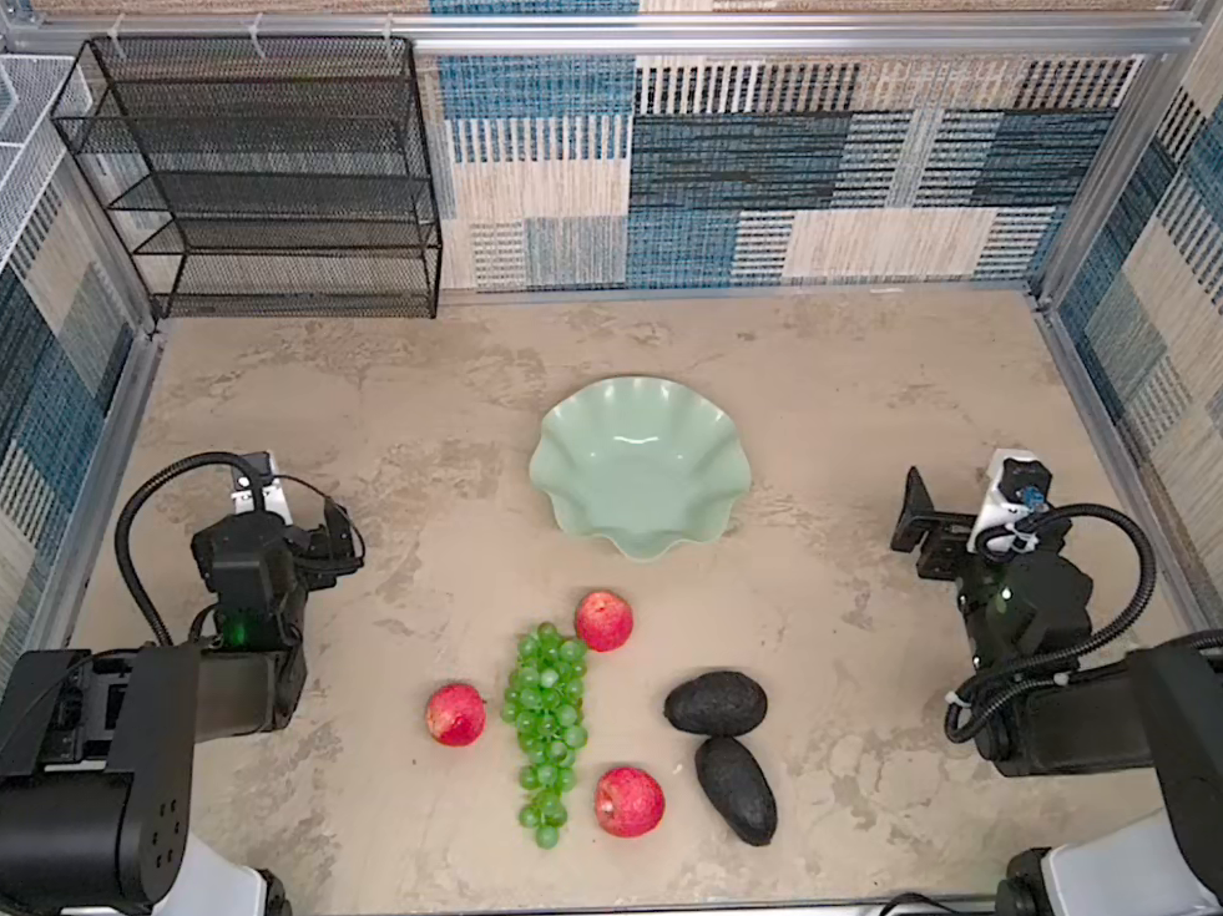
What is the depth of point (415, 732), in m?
0.864
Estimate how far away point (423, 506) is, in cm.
103.5
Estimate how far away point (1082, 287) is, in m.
1.210
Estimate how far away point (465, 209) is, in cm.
116.8
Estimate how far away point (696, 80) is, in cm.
104.4
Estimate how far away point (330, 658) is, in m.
0.947
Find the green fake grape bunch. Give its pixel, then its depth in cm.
(546, 698), 85.1 cm
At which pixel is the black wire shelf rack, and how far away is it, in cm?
(243, 177), 112.9 cm
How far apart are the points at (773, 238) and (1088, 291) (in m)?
0.402
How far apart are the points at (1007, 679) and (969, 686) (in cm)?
2.9
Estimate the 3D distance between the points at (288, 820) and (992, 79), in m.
1.040
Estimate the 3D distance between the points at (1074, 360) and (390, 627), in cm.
91.9
